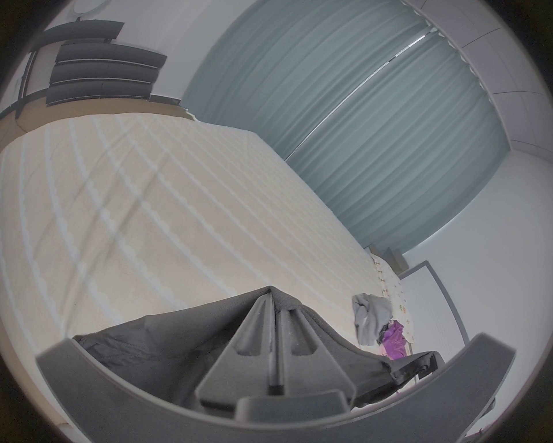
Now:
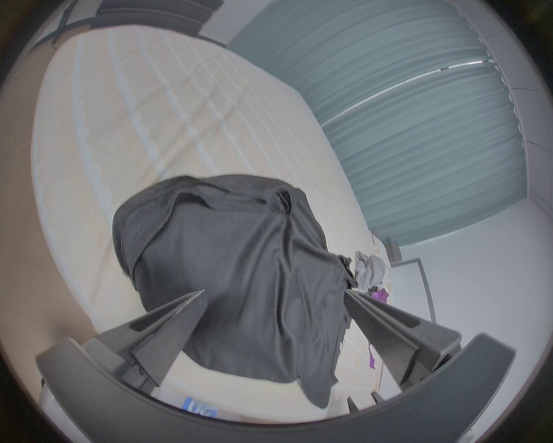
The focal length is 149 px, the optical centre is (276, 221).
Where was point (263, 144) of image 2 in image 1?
[182, 236]
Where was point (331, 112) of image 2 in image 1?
[294, 141]
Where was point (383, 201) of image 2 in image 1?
[372, 214]
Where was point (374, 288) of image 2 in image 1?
[385, 327]
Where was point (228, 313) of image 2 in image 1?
out of view
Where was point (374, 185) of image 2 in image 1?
[358, 202]
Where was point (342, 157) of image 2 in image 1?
[317, 183]
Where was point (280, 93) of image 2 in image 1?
[224, 142]
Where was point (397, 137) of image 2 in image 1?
[366, 146]
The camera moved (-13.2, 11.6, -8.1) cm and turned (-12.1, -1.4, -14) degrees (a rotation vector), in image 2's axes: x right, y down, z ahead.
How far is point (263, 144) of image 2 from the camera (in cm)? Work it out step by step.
Match in image 1: (182, 236)
Lens distortion: too large to triangulate
Estimated depth ≈ 32.8 cm
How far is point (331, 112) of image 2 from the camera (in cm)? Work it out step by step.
Match in image 1: (294, 141)
Lens distortion: too large to triangulate
Estimated depth ≈ 119.8 cm
